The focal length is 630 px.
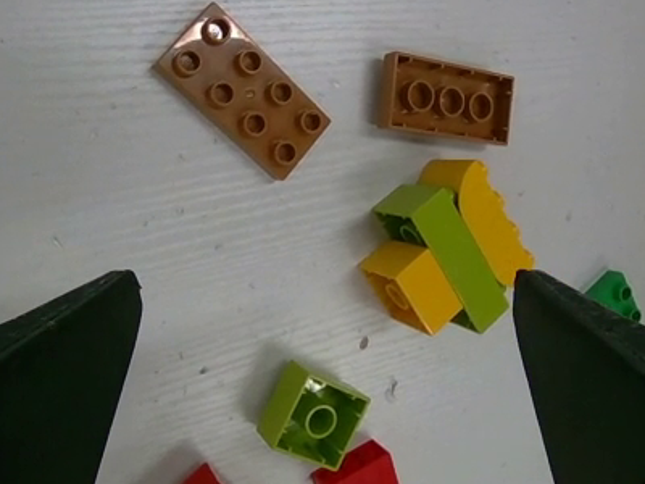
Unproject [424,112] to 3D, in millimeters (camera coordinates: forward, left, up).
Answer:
(262, -43, 55)

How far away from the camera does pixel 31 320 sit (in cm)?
11.3

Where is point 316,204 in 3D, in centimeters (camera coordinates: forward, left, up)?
(26.0, 0.2, 1.6)

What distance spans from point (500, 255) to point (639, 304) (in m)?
0.138

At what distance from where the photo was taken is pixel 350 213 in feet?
0.877

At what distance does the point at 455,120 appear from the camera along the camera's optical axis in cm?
27.7

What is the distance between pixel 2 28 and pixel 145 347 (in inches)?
4.73

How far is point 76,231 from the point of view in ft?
0.732

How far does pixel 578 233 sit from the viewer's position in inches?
12.77

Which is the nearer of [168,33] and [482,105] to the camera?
[168,33]

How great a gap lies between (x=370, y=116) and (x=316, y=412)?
0.404 ft

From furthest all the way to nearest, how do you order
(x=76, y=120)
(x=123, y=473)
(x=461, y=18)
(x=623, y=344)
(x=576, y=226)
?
(x=576, y=226) > (x=461, y=18) > (x=123, y=473) > (x=76, y=120) > (x=623, y=344)

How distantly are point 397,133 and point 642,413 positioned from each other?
0.200 meters

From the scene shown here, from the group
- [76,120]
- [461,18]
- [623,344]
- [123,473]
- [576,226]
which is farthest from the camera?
[576,226]

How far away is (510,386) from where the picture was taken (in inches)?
12.47

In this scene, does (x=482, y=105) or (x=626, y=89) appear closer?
(x=482, y=105)

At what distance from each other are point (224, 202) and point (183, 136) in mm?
29

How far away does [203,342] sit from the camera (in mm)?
248

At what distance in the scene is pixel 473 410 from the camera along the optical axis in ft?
1.012

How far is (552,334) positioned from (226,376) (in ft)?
0.519

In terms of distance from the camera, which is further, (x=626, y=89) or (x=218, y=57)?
(x=626, y=89)

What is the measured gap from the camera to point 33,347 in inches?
4.10

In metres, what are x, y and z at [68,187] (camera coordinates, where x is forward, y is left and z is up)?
(0.220, 0.088, 0.019)
